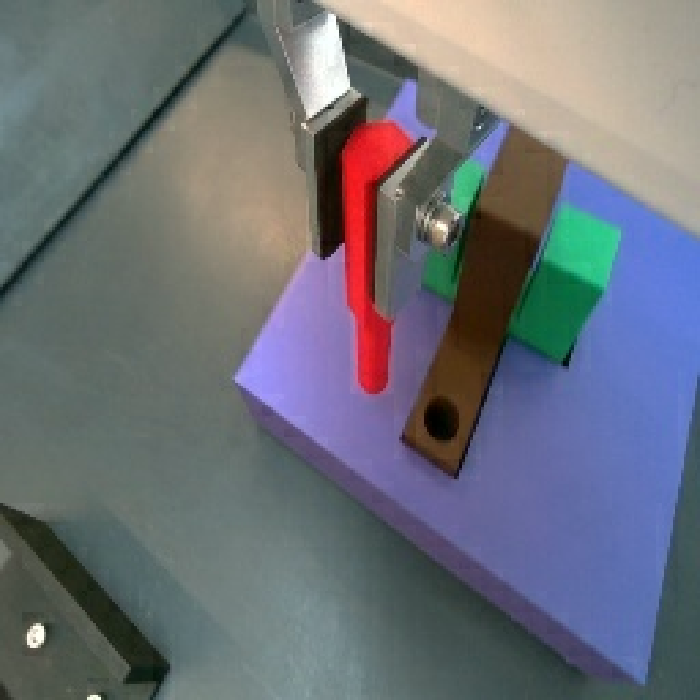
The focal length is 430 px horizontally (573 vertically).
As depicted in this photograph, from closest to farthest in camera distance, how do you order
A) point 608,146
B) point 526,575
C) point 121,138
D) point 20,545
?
point 608,146 < point 526,575 < point 20,545 < point 121,138

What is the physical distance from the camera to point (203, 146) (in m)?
0.408

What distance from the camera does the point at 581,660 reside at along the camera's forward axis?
21.7 cm

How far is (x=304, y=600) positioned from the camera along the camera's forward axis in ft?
0.845

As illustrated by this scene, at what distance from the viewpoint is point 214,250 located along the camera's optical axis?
36.1 centimetres

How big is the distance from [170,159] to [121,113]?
0.193 feet

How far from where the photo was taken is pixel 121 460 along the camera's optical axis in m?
0.297

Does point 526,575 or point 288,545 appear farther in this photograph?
point 288,545

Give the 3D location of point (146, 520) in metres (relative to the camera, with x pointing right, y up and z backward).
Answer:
(-0.130, -0.085, -0.281)

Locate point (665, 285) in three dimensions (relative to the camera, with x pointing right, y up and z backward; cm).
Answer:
(19.9, 2.9, -26.0)

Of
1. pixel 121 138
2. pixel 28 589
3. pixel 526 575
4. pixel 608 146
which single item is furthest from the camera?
pixel 121 138

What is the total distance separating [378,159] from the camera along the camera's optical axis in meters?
0.131

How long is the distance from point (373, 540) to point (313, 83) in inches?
8.12

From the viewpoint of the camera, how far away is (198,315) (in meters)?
0.337

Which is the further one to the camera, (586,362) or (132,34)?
(132,34)

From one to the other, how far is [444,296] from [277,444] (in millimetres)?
134

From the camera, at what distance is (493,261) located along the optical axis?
20.1 cm

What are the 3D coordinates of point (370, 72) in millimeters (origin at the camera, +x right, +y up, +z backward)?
(29, 211, -430)

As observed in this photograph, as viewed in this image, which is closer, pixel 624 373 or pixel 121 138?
pixel 624 373

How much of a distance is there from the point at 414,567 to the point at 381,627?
0.107 feet

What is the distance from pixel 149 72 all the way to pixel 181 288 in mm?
193

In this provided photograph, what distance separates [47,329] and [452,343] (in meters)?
0.316

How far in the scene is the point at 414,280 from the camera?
0.484 feet
